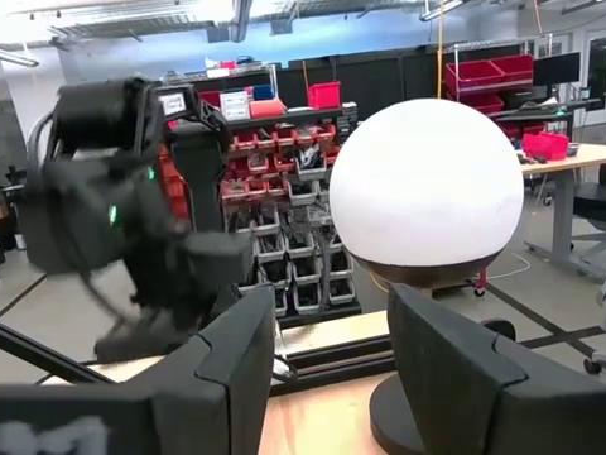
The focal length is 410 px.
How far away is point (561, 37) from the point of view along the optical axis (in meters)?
4.72

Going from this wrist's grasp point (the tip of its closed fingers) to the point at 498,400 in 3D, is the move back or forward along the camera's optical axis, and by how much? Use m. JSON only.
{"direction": "back", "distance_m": 0.050}

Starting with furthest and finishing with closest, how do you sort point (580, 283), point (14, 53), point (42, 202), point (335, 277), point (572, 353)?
point (14, 53)
point (580, 283)
point (335, 277)
point (572, 353)
point (42, 202)

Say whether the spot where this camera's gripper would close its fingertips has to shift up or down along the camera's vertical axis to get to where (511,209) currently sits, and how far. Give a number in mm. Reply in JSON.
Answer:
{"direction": "up", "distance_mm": 36}

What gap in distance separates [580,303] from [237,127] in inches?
82.58

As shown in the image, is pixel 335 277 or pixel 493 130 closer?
pixel 493 130

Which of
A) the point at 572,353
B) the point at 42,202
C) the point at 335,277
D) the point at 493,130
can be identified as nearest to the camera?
the point at 42,202

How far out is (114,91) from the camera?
1.075ft

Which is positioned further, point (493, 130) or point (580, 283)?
point (580, 283)

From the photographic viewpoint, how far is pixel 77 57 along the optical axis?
4.69 meters

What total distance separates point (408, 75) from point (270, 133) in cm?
313.2

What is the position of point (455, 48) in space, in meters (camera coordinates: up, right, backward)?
(2.031, 1.724, -4.690)

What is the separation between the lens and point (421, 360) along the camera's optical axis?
8.5 cm

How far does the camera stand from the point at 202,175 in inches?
22.41

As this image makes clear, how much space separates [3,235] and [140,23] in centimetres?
289.0

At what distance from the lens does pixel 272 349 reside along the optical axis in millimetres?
94

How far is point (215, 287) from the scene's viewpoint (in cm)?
35.8

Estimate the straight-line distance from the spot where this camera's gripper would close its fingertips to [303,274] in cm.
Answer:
220.3

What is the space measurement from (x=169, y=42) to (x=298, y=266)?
3.82 meters

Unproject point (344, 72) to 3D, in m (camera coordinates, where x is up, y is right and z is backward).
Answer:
(1.732, 0.453, -4.601)

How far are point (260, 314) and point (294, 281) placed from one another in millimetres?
2198

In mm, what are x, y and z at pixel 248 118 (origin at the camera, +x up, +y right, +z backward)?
(559, -284, -2092)

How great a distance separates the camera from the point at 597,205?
2587 mm

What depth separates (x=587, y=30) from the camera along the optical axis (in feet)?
15.36

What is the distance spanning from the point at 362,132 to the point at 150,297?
0.836ft

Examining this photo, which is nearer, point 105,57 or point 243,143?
point 243,143

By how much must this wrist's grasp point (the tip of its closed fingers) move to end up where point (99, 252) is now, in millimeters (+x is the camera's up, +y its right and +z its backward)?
(3, -144, -160)
